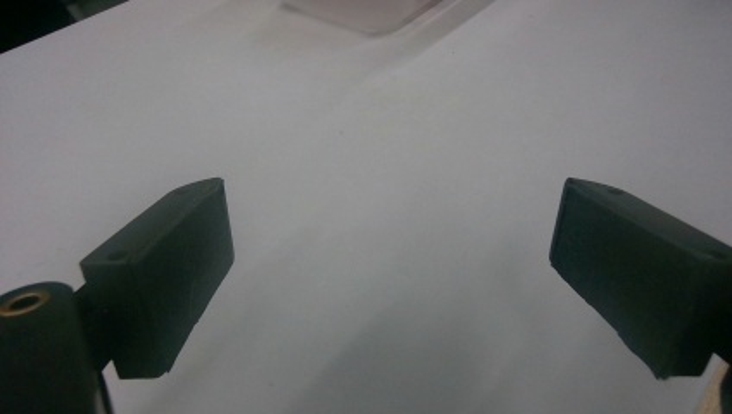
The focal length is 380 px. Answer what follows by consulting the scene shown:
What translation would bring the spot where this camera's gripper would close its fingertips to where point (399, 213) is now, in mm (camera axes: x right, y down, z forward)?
(4, 0, 49)

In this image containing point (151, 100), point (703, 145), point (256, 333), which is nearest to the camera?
point (256, 333)

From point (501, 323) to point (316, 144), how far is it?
0.410 ft

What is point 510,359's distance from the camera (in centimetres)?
11.7

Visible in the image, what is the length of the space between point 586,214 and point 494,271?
0.056 meters

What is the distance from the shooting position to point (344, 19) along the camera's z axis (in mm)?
290

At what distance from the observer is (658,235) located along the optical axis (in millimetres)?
68

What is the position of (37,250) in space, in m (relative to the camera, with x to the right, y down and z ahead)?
(-0.155, 0.021, 0.175)

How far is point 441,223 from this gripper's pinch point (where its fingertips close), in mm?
48

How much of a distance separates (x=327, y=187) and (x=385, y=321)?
72 mm

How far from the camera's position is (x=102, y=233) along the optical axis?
0.176 metres

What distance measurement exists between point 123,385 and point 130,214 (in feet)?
0.291

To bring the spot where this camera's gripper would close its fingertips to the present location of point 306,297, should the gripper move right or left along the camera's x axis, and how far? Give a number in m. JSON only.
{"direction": "left", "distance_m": 0.032}

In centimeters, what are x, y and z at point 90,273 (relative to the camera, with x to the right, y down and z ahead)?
(-4.9, 1.2, 6.6)

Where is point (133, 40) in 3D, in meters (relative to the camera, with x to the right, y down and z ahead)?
(-0.200, -0.144, 0.320)

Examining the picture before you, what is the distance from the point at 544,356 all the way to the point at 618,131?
0.389ft

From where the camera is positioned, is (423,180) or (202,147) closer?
(423,180)

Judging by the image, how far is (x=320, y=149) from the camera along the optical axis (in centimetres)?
19.5

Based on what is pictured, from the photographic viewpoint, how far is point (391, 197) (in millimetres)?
167

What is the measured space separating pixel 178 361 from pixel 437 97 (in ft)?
0.577

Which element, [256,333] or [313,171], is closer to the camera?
[256,333]

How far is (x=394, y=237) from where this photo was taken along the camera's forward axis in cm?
15.3

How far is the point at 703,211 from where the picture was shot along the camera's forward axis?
0.142 m

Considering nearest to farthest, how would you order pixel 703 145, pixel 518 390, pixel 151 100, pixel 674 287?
pixel 674 287 < pixel 518 390 < pixel 703 145 < pixel 151 100

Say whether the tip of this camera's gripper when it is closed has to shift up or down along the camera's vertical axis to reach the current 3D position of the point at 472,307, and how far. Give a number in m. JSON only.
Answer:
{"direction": "down", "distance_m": 0.033}

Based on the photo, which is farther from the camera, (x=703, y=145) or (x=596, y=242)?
(x=703, y=145)

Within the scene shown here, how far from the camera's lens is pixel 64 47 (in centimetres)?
32.7
